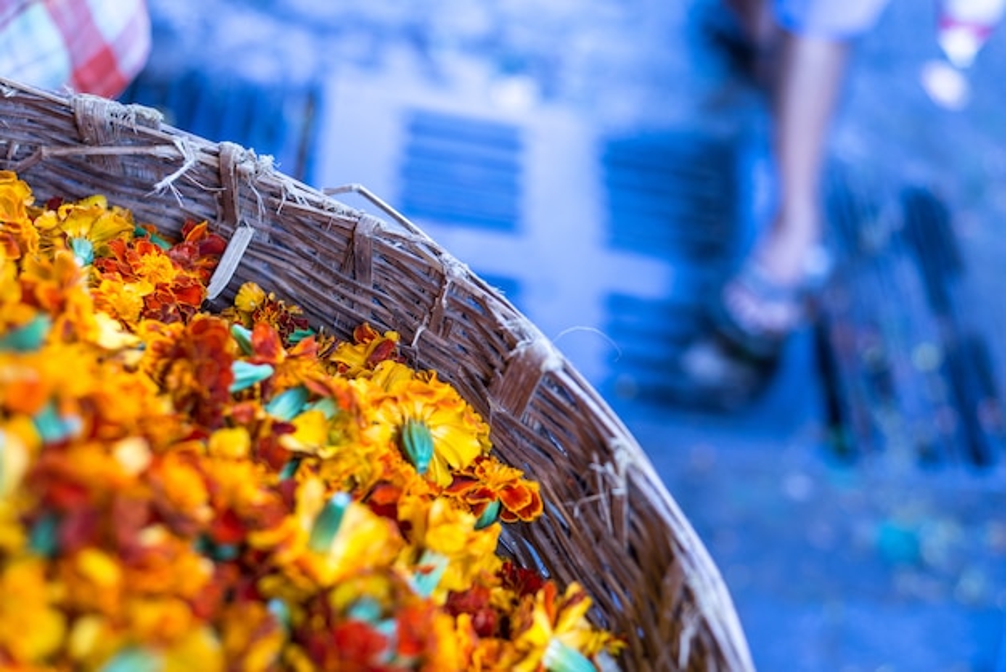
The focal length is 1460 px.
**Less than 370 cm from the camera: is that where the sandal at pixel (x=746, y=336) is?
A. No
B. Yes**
B.

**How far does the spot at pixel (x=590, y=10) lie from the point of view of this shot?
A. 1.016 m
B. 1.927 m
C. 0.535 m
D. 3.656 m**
B.

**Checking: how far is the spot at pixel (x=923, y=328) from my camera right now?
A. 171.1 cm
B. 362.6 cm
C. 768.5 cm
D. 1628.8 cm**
A.

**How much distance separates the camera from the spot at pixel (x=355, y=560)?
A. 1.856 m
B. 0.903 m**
B.

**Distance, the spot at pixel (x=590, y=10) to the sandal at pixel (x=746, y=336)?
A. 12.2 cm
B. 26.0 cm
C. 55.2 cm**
C.

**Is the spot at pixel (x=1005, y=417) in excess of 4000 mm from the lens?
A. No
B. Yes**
A.

